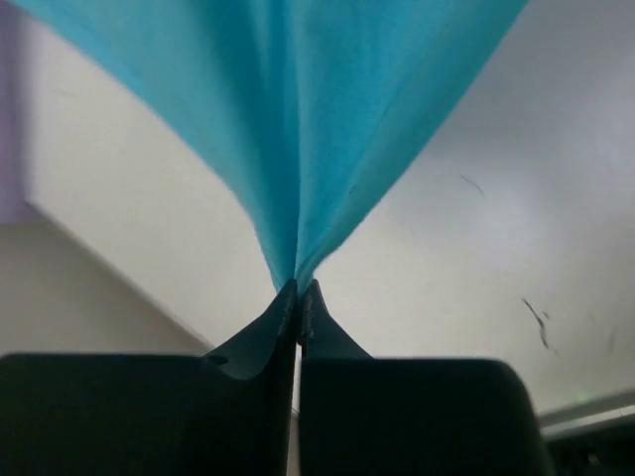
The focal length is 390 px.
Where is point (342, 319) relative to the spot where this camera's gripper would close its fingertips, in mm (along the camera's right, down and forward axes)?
(25, 42, 144)

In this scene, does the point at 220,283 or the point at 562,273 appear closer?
the point at 562,273

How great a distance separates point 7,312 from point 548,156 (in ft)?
1.512

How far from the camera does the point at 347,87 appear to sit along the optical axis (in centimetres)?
17.7

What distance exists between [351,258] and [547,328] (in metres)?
0.124

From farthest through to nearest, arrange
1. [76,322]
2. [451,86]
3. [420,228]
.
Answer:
[76,322], [420,228], [451,86]

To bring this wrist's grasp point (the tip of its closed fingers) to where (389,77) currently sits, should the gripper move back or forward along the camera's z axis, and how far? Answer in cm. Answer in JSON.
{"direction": "forward", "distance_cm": 2.6}

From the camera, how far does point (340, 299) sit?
0.922 ft

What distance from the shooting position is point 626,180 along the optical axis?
0.169 m

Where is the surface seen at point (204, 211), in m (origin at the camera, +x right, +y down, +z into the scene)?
(-0.081, -0.022, 0.280)

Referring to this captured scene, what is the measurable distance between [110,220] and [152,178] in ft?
0.263

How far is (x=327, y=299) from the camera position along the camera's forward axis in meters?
0.286

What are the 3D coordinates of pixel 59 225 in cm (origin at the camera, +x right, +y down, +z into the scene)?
(-24.6, -1.5, 36.7)

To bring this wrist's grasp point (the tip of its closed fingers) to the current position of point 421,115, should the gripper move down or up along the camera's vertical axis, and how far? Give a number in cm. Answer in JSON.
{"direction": "up", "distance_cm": 7.6}

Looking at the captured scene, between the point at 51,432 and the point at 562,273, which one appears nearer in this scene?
the point at 51,432

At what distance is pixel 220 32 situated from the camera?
18.4 cm

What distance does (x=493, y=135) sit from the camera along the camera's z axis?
0.587 ft

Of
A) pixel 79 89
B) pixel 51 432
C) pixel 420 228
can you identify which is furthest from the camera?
pixel 79 89

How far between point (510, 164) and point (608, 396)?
17.2 centimetres

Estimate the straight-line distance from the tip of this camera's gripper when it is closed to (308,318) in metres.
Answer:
0.048

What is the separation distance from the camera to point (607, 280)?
19.9 cm

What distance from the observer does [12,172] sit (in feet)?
1.125

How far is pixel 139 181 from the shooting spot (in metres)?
0.288

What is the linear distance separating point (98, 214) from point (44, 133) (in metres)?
0.073

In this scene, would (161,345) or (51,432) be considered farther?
(161,345)

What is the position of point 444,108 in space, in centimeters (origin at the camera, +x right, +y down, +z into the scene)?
(5.8, -6.1, 17.9)

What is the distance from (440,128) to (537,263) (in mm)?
91
